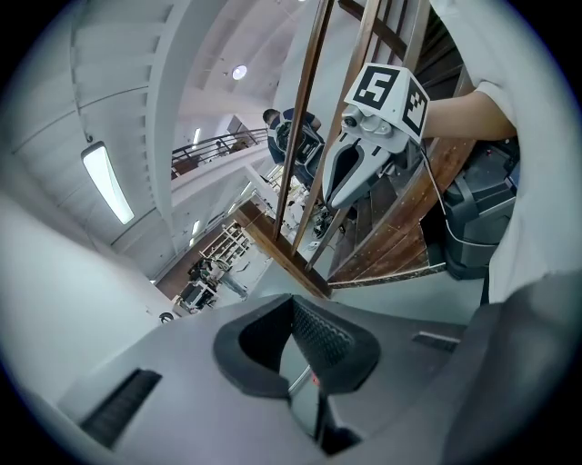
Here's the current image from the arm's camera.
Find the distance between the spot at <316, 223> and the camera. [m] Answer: Depth: 2.84 meters.
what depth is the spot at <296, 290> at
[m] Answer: The spot at <296, 290> sits about 1.90 meters away.
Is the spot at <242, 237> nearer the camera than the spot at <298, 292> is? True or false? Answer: False.
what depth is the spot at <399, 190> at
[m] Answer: Somewhere near 0.66 meters.
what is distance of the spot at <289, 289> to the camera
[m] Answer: Close to 2.02 meters.
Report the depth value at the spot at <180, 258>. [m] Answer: Roughly 4.88 meters from the viewpoint.
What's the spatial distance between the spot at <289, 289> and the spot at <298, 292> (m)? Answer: Just about 0.25 meters.
